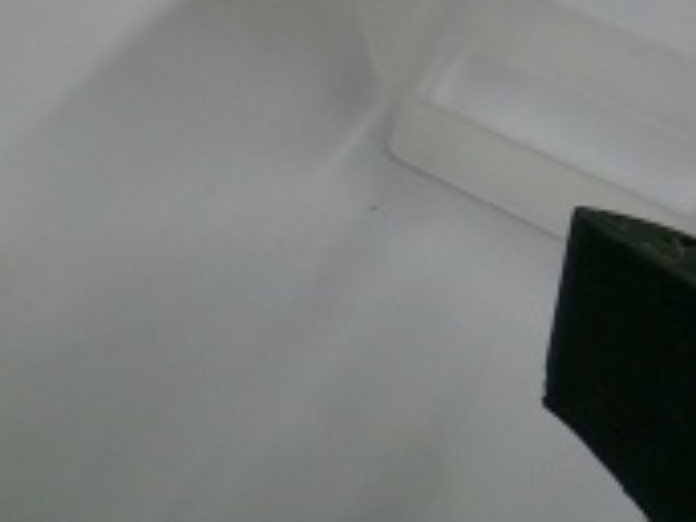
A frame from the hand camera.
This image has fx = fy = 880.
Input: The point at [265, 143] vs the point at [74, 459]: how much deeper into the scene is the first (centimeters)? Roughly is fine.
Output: Approximately 4cm.
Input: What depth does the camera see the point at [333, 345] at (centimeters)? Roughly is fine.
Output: Approximately 17cm.
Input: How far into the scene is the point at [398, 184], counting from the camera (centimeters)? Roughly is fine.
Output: Approximately 19cm.
